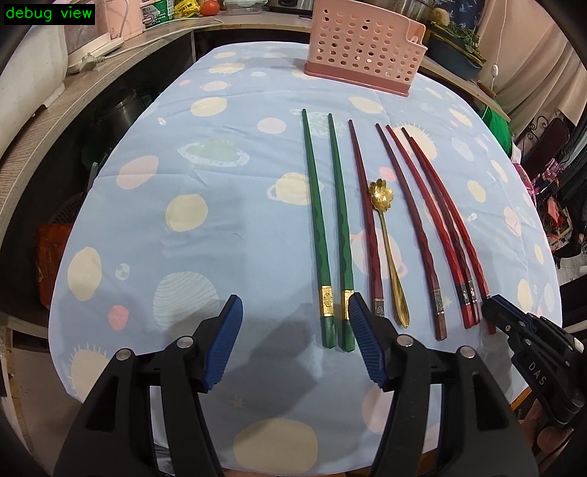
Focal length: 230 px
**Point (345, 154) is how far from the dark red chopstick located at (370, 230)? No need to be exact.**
8 cm

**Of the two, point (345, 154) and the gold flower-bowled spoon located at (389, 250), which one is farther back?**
Point (345, 154)

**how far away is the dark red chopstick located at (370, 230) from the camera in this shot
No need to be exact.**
17 cm

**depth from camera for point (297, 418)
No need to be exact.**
10 cm

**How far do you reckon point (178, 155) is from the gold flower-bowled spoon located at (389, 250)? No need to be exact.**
20 cm

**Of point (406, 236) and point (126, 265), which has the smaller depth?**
Point (126, 265)

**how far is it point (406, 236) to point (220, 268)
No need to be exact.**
15 cm

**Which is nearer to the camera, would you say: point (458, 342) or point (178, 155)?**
Point (458, 342)

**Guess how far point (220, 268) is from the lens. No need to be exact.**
14 cm

